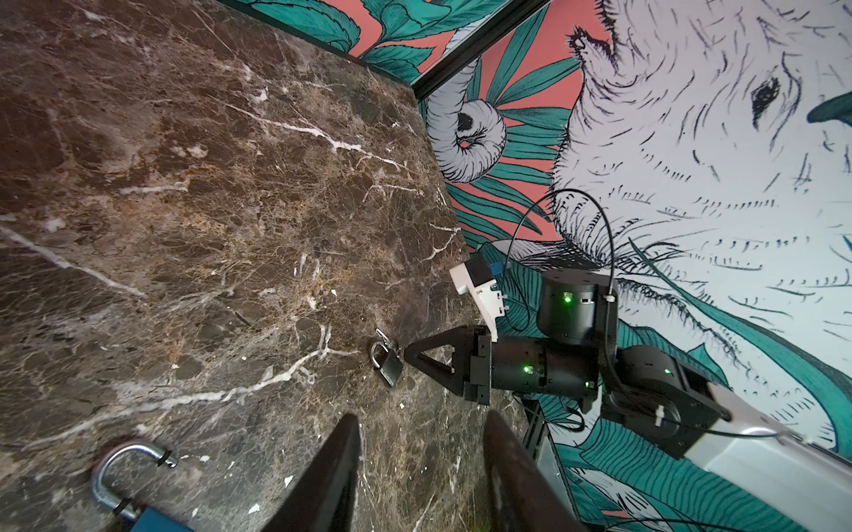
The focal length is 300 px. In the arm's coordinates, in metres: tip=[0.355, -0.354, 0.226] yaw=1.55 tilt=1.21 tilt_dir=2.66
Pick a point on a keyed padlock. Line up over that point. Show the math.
Keyed padlock: at (386, 361)
Going straight down, the gripper lands at: (188, 438)
Error right in the picture ≈ 0.174 m
Error up in the picture ≈ 0.075 m
Picture right, in the arm's axes = (cos(yaw), sin(yaw)) = (cos(1.55), sin(1.55)) = (0.021, 1.000)
Picture up, in the arm's axes = (-sin(yaw), cos(yaw)) = (-1.000, 0.021)
Move = error right × picture right + error up × picture up = 0.174 × (0.021, 1.000) + 0.075 × (-1.000, 0.021) = (-0.071, 0.176) m
Target = tip + move = (0.355, -0.354) + (-0.071, 0.176) = (0.284, -0.178) m
Distance to move = √((-0.071)² + 0.176²) = 0.190 m
Lined up to begin with (within 0.02 m)? 0.190 ≥ 0.02, so no
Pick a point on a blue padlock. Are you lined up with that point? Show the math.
Blue padlock: at (116, 505)
Going straight down, the gripper lands at: (188, 438)
Error right in the picture ≈ -0.027 m
Error up in the picture ≈ -0.032 m
Picture right, in the arm's axes = (cos(yaw), sin(yaw)) = (cos(1.55), sin(1.55)) = (0.021, 1.000)
Picture up, in the arm's axes = (-sin(yaw), cos(yaw)) = (-1.000, 0.021)
Move = error right × picture right + error up × picture up = -0.027 × (0.021, 1.000) + (-0.032) × (-1.000, 0.021) = (0.031, -0.028) m
Target = tip + move = (0.355, -0.354) + (0.031, -0.028) = (0.386, -0.382) m
Distance to move = √(0.031² + (-0.028)²) = 0.042 m
Lined up (within 0.02 m)? 0.042 ≥ 0.02, so no
